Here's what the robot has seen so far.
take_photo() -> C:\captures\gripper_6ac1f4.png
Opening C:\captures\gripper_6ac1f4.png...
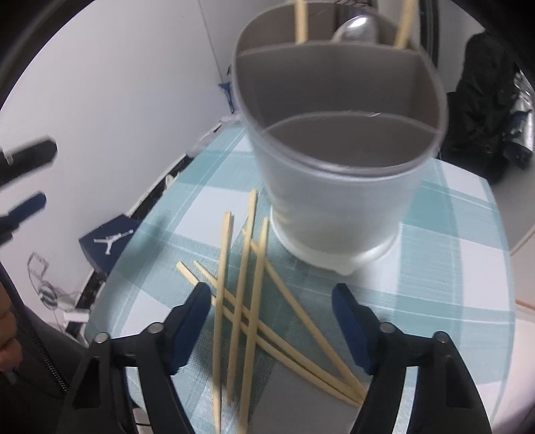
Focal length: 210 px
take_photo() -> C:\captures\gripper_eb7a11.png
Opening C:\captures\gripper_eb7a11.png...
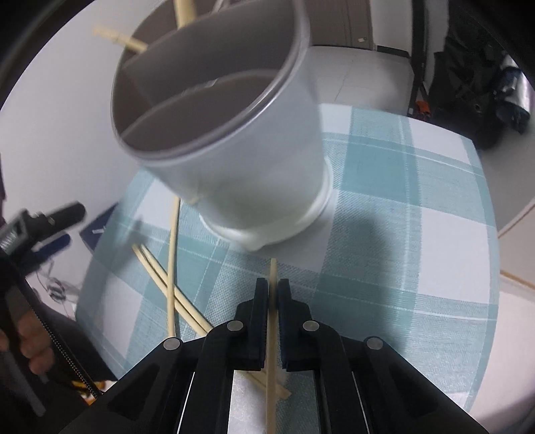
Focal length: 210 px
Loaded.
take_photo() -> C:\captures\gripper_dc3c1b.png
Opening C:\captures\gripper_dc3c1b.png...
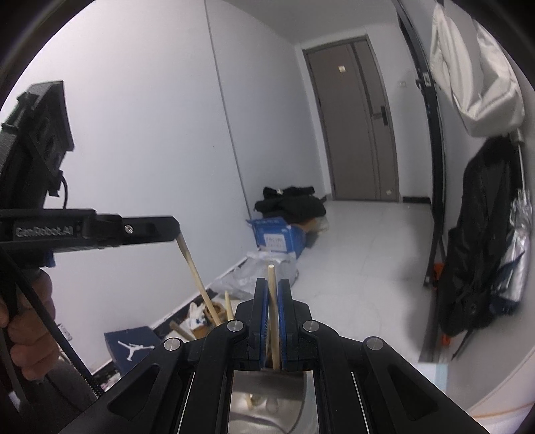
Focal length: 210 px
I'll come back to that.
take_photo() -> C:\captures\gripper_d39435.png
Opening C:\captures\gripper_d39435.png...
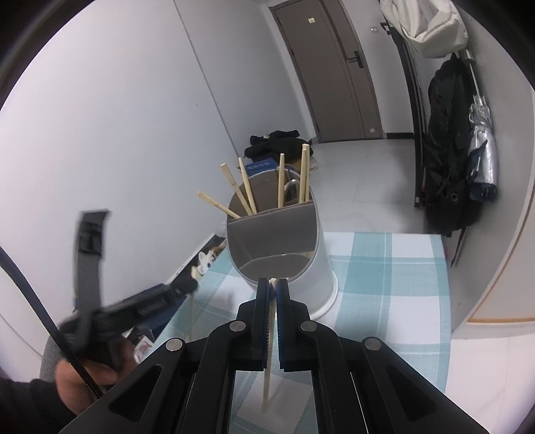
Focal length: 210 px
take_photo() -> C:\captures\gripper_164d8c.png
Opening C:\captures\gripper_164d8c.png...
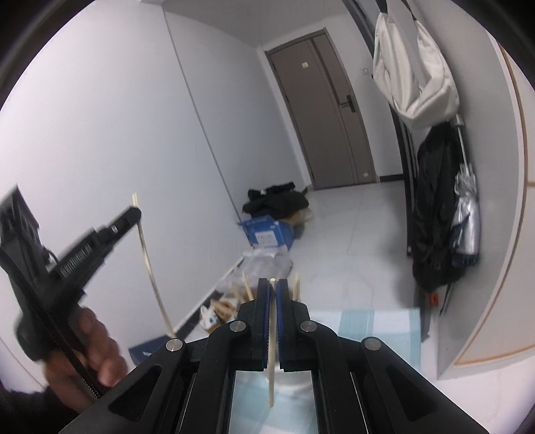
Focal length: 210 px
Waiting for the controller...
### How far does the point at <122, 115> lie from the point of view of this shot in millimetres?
739 millimeters

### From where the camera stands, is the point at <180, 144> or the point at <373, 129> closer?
the point at <180, 144>

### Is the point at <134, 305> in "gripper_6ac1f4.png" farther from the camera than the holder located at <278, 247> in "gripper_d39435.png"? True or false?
false

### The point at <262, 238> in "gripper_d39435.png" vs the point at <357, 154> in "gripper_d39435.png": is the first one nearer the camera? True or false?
true

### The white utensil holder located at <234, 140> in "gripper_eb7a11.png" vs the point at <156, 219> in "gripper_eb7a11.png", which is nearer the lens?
the white utensil holder located at <234, 140> in "gripper_eb7a11.png"

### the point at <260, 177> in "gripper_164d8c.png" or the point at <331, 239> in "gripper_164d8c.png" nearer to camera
the point at <331, 239> in "gripper_164d8c.png"

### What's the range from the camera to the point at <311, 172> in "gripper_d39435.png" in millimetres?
1706 millimeters

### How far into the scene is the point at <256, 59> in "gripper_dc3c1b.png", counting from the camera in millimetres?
1286 millimeters

